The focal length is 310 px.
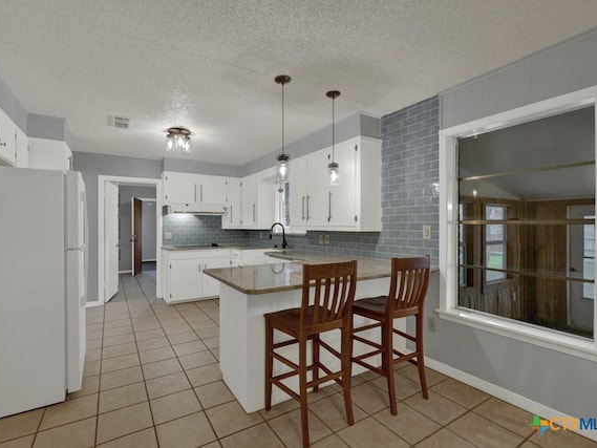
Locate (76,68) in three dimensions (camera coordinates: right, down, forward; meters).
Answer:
(-1.67, -1.16, 2.24)

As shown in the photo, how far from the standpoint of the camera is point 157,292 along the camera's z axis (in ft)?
17.6

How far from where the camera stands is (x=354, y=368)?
8.84 feet

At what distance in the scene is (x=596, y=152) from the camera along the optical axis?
1.90m

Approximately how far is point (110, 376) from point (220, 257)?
2.79m

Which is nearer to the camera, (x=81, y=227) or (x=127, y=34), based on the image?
(x=127, y=34)

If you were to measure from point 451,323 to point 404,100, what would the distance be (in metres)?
2.06

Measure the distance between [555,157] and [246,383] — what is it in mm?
2688

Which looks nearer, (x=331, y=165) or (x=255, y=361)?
(x=255, y=361)

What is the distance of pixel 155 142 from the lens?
4188 millimetres

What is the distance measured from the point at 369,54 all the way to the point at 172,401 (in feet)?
9.43

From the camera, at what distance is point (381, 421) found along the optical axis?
80.7 inches

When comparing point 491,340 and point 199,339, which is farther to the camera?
point 199,339

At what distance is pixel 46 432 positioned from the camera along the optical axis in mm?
1878

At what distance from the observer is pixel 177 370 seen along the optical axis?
2.72 metres

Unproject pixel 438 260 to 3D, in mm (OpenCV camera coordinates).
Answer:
(1240, 328, 2773)

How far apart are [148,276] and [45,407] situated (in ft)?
19.3

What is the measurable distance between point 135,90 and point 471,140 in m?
2.93

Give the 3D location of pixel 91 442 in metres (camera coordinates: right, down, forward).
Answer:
(-1.25, 1.32, 1.81)

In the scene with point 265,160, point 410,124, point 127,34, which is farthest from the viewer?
point 265,160

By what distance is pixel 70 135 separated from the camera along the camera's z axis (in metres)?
3.74

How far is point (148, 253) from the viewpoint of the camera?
31.2 feet

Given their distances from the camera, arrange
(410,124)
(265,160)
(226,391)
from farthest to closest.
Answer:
(265,160) > (410,124) > (226,391)
